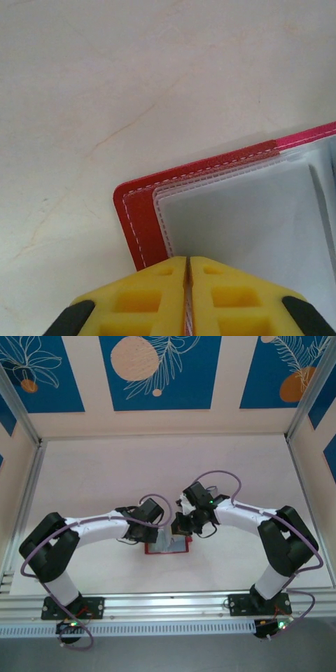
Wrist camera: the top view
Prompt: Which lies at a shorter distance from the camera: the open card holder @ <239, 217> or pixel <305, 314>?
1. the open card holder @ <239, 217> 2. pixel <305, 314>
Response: 2. pixel <305, 314>

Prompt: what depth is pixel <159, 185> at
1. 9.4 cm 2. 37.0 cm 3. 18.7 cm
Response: 1. 9.4 cm

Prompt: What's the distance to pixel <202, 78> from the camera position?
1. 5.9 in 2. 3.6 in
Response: 2. 3.6 in

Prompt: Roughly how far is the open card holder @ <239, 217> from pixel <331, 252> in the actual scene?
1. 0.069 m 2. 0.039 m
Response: 2. 0.039 m

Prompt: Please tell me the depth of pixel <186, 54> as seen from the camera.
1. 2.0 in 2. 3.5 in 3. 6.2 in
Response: 2. 3.5 in

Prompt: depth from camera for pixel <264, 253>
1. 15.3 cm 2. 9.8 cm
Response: 2. 9.8 cm

